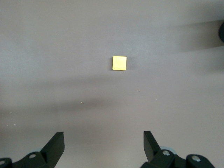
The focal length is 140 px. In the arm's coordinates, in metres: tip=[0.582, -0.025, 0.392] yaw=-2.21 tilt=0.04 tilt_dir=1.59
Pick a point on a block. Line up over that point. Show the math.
Block: at (119, 63)
Spot straight below the gripper: (112, 85)
Error right in the image ≈ 0.027 m
Error up in the image ≈ 0.088 m
Image right, in the arm's axes = (cos(yaw), sin(yaw)) = (cos(-2.21), sin(-2.21)) = (-0.597, -0.803)
Image up, in the arm's axes = (-sin(yaw), cos(yaw)) = (0.803, -0.597)
Move = error right · image right + error up · image up = 0.027 · (-0.597, -0.803) + 0.088 · (0.803, -0.597) = (0.055, -0.074) m
Target = tip + move = (0.582, -0.025) + (0.055, -0.074) = (0.637, -0.099) m
Length of the move = √(0.055² + (-0.074)²) = 0.092 m
Already lined up (within 0.02 m)? 0.092 ≥ 0.02, so no
